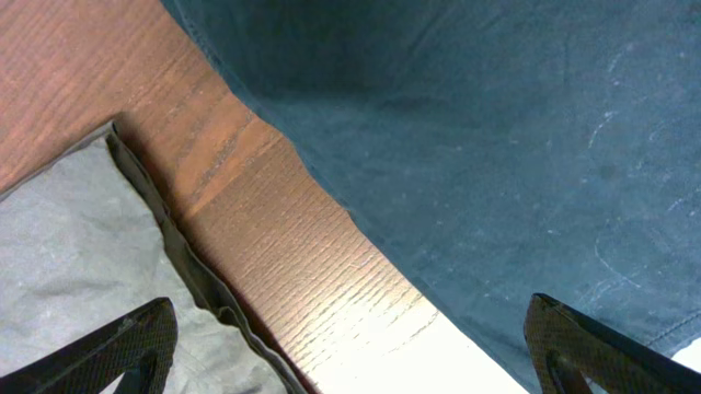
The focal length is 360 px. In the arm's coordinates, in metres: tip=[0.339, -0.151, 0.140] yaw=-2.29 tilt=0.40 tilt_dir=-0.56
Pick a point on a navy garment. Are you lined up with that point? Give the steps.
Navy garment: pixel (487, 119)
Spot straight below the gripper: (363, 238)
Gap right in the image ≈ 0.077 m
Gap up in the image ≈ 0.078 m
Image right, in the arm's axes = (cos(yaw), sin(yaw)) = (cos(-2.29), sin(-2.29)) = (-0.659, -0.752)
Image up, in the arm's axes = (-sin(yaw), cos(yaw)) = (0.752, -0.659)
Move = gap right × image right + gap up × image up = 0.077 × (-0.659, -0.752) + 0.078 × (0.752, -0.659) = (0.008, -0.109) m
Target = tip + move = (0.339, -0.151) + (0.008, -0.109) = (0.347, -0.260) m
Length of the move = √(0.008² + (-0.109)²) = 0.109 m
Lined up (within 0.02 m)? 0.109 ≥ 0.02, so no
